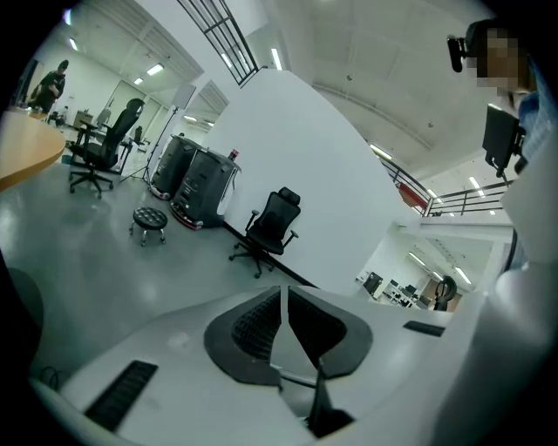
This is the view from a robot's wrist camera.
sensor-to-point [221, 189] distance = 1.86 meters
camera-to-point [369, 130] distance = 4.95 meters
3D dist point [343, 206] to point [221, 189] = 1.92 meters
